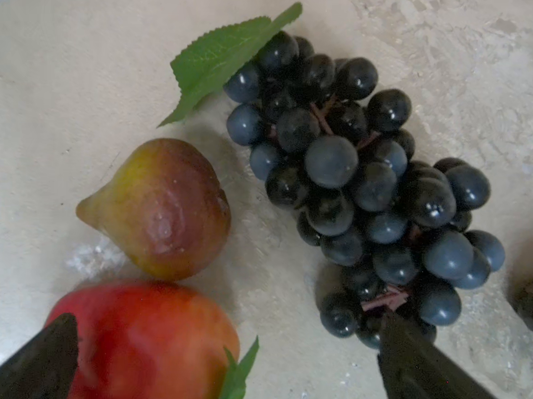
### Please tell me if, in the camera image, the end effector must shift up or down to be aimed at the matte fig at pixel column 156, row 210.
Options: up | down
up

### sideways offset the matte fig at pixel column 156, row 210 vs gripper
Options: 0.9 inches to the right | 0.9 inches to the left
0.9 inches to the left

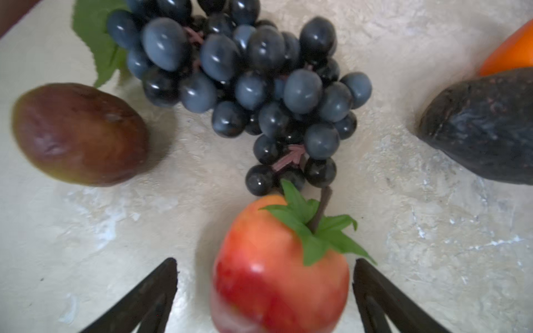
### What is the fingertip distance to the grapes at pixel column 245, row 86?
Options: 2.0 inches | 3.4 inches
3.4 inches

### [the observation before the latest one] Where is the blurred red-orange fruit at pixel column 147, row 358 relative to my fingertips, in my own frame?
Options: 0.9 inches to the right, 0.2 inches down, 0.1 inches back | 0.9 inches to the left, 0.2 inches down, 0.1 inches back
0.9 inches to the left, 0.2 inches down, 0.1 inches back

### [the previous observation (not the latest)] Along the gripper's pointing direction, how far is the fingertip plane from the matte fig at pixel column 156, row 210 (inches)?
0.9 inches

